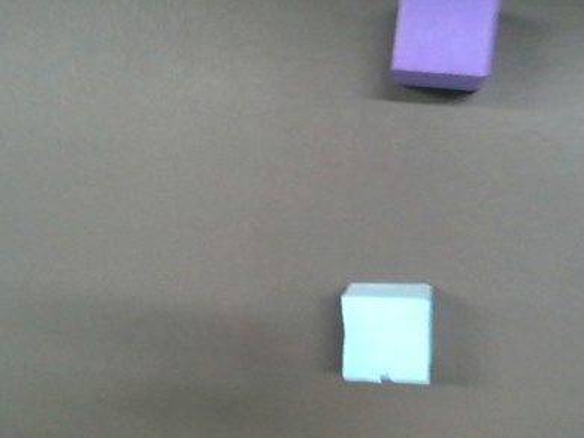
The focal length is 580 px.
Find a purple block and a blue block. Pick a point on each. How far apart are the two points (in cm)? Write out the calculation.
Purple block: at (448, 14), depth ≈ 37.5 cm
Blue block: at (389, 316), depth ≈ 39.6 cm
Offset in the image plane ≈ 20.2 cm
Depth offset = 39.6 - 37.5 = 2.1 cm
Total distance = √(offset in the image plane² + depth offset²) = √(20.2² + 2.1²) = 20.3 cm
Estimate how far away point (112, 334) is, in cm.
50.9
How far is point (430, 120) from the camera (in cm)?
43.9
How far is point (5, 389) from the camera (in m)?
0.537
